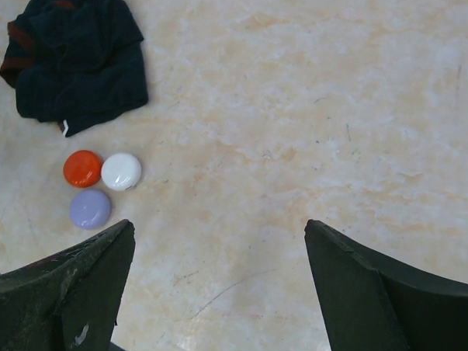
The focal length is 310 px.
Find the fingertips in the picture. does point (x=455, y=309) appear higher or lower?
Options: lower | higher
lower

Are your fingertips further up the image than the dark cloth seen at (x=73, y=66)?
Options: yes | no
no

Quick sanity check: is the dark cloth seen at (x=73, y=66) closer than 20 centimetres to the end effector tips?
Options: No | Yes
No

